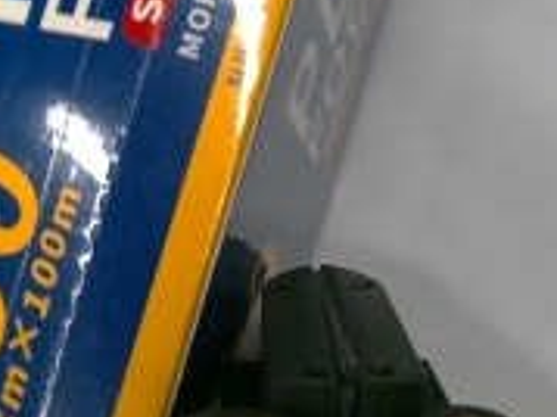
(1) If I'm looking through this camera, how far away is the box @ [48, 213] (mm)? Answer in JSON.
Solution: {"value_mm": 92}
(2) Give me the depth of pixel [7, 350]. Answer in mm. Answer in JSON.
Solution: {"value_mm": 90}
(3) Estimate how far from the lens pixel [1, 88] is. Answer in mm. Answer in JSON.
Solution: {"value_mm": 96}
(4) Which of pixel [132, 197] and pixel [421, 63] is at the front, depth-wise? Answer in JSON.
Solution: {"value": "pixel [132, 197]"}
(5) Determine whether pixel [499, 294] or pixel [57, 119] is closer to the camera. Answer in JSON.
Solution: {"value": "pixel [57, 119]"}
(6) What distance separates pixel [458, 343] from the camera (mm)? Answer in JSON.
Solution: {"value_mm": 127}
